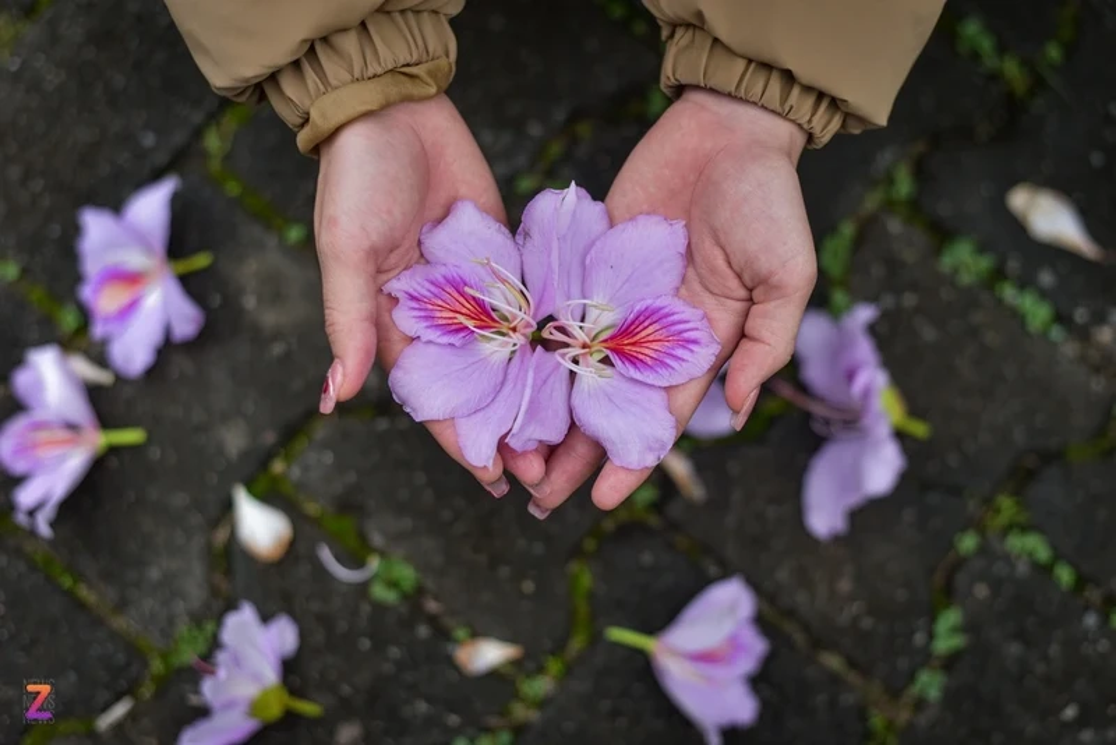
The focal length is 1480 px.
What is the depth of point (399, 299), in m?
0.57
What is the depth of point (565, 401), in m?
0.58
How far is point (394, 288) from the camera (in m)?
0.57
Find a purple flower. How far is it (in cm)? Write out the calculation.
Pixel: (490, 322)
Edge pixels: (465, 456), (540, 194)
Apparent size = sqrt((540 - 465)^2 + (456 - 194)^2) = 273 px
Physical size ≈ 10.7 cm
Depth = focal length * physical size / apparent size = 1480 * 10.7 / 273 = 58.0 cm
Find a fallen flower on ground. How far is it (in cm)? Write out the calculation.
Pixel: (848, 420)
Edge pixels: (846, 532), (848, 311)
Apparent size = sqrt((848 - 846)^2 + (532 - 311)^2) = 221 px
Physical size ≈ 10.3 cm
Depth = focal length * physical size / apparent size = 1480 * 10.3 / 221 = 69.0 cm
